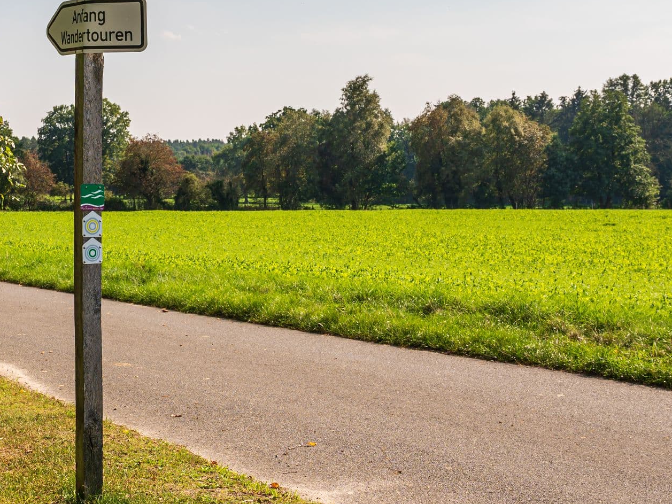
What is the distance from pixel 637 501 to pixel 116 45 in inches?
168

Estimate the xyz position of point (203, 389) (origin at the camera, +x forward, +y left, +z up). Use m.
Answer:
(8.91, 1.30, -1.34)

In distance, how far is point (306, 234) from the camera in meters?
39.7

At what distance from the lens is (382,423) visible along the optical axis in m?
7.83

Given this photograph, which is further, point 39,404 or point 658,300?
point 658,300

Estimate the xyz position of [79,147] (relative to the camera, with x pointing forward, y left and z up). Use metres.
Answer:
(5.62, 1.62, 0.66)

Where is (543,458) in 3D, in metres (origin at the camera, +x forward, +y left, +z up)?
(7.02, -1.43, -1.47)

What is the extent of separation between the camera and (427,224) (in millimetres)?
49201

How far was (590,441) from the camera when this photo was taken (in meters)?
7.55

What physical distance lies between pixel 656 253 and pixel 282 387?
2345 cm

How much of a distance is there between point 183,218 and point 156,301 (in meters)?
45.7

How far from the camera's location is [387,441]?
287 inches

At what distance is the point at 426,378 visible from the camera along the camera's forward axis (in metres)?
9.60

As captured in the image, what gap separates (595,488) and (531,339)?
4974 mm

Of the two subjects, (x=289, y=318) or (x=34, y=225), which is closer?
(x=289, y=318)

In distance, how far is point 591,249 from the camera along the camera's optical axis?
31666 mm

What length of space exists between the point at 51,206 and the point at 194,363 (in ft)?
219

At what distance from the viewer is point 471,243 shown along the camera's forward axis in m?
33.5

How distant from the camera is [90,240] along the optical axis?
18.0 ft

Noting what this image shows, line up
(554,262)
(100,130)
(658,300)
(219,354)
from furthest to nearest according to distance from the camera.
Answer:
(554,262) → (658,300) → (219,354) → (100,130)

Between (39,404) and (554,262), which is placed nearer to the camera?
(39,404)

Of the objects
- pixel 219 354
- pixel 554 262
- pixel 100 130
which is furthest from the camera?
pixel 554 262

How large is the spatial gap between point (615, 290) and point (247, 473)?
12.6 m
